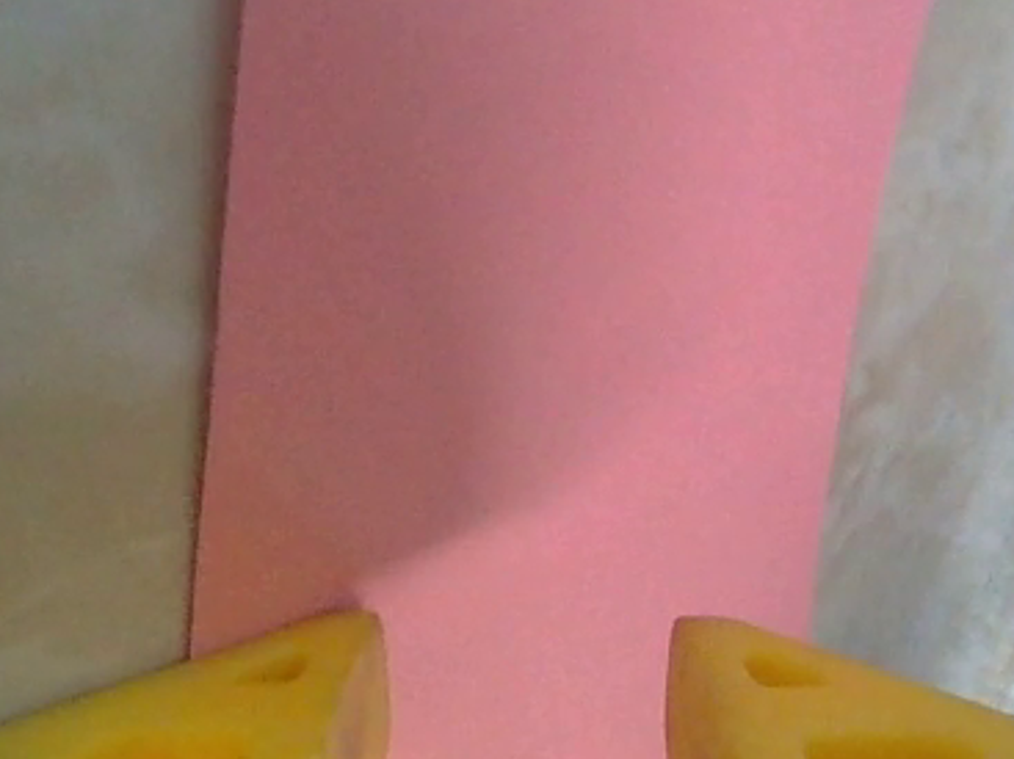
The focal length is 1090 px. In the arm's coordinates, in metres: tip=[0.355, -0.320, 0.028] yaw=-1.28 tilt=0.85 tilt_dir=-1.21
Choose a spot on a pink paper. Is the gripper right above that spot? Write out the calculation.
Pink paper: at (576, 40)
Spot straight below the gripper: (447, 616)
Gap right in the image ≈ 0.015 m
Gap up in the image ≈ 0.051 m
Image right, in the arm's axes = (cos(yaw), sin(yaw)) = (cos(-1.28), sin(-1.28)) = (0.287, -0.958)
Image up, in the arm's axes = (-sin(yaw), cos(yaw)) = (0.958, 0.287)
Move = gap right × image right + gap up × image up = 0.015 × (0.287, -0.958) + 0.051 × (0.958, 0.287) = (0.053, 0.000) m
Target = tip + move = (0.355, -0.320) + (0.053, 0.000) = (0.408, -0.320) m
Distance to move = √(0.053² + 0.000²) = 0.053 m
Lined up (within 0.02 m)? 0.053 ≥ 0.02, so no
